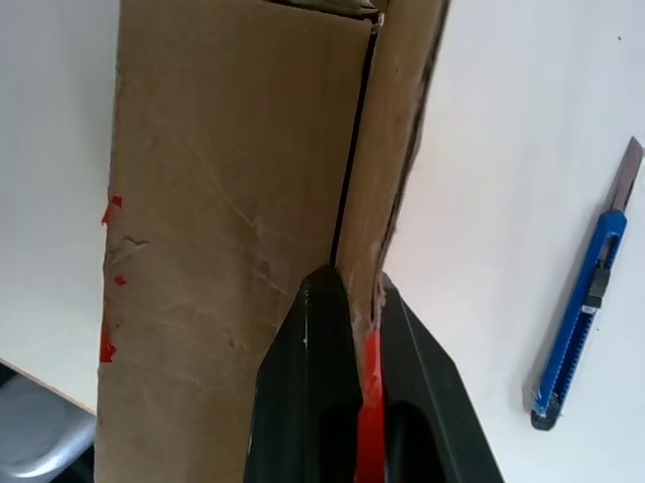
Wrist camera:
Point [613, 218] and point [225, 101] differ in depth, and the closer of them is point [225, 101].
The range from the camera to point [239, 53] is 90 mm.
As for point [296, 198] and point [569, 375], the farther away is point [569, 375].
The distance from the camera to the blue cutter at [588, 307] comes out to 190 mm.
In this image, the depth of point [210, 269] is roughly 102 mm.
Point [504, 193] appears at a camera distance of 187 mm.
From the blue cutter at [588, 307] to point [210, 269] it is 183 mm.
